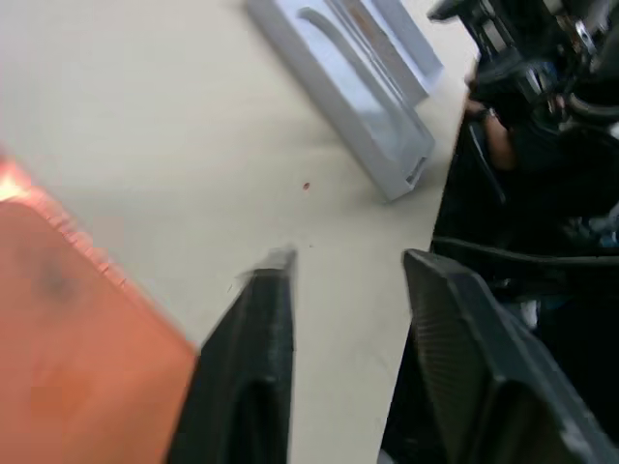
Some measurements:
the spot at pixel (x=448, y=122) distance to camera: 41.2 centimetres.
depth to the spot at pixel (x=32, y=270): 10.7 centimetres.
the spot at pixel (x=329, y=27) minus the spot at pixel (x=289, y=122) depth: 5.0 centimetres.
depth reading for the spot at pixel (x=323, y=81): 26.0 centimetres.
sensor-to-spot at pixel (x=305, y=238) distance: 21.6 centimetres.
the spot at pixel (x=508, y=40) to the spot at pixel (x=289, y=122) dist: 14.2 centimetres.
the spot at pixel (x=323, y=81)–the spot at pixel (x=329, y=27) distance: 6.1 centimetres.
camera range to the spot at pixel (x=508, y=40): 22.8 centimetres.
